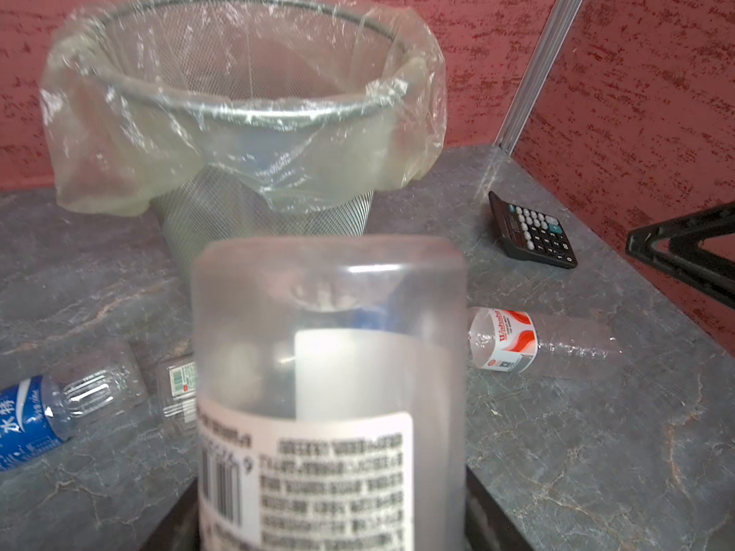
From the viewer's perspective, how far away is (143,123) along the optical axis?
19.2 cm

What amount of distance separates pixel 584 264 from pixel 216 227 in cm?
59.2

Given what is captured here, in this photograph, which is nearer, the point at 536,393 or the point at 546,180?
the point at 536,393

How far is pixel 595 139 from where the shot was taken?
726mm

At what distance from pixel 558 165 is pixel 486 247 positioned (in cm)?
34.0

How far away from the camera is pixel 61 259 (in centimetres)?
44.0

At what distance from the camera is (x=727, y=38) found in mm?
543

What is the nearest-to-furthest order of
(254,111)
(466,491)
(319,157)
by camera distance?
(466,491) < (254,111) < (319,157)

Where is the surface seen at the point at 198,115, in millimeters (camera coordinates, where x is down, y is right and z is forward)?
(-83, -94, 186)

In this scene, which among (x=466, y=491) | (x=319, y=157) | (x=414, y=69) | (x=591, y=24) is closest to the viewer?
(x=466, y=491)

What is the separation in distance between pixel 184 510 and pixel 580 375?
0.511 meters

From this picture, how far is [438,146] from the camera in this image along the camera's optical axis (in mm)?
319

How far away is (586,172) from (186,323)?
0.782 meters

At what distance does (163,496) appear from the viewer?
300 mm

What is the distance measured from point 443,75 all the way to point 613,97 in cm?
53.9

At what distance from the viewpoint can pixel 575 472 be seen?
0.390 meters

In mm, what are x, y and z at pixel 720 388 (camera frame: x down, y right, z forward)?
(136, 452, 501)

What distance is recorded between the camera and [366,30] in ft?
1.150

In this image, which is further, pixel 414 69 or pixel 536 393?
pixel 536 393

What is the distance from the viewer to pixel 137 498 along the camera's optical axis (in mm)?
295

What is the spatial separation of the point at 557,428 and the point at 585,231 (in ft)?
1.308

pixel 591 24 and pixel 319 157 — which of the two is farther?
pixel 591 24

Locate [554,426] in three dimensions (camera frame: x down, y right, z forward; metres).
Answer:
(0.160, 0.208, 0.421)
